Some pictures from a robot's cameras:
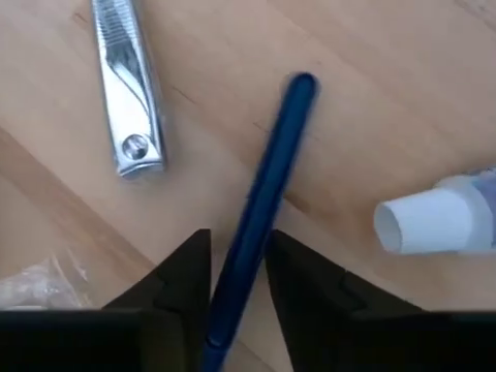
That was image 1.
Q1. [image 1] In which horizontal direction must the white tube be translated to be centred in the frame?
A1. Left.

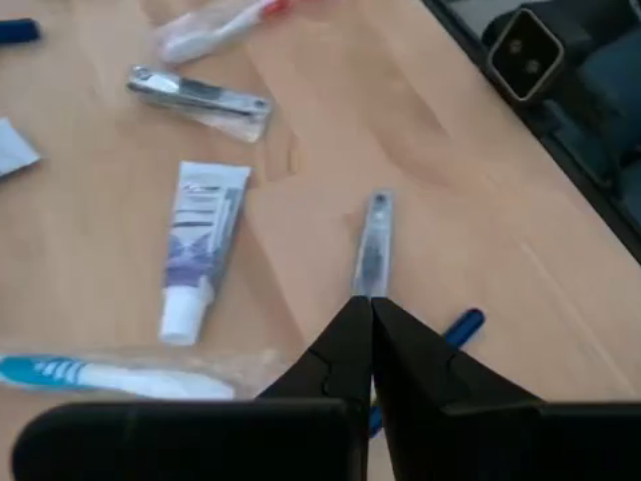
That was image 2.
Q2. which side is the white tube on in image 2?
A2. Left.

